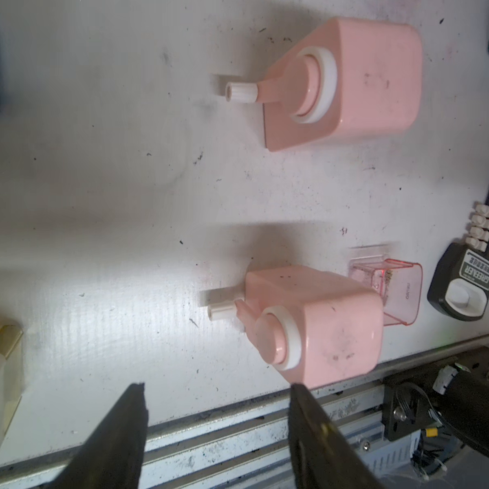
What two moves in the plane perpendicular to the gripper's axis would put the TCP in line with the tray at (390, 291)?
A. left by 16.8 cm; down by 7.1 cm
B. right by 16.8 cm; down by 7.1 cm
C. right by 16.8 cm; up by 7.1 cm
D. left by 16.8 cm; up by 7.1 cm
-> B
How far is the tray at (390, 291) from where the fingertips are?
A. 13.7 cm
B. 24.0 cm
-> B
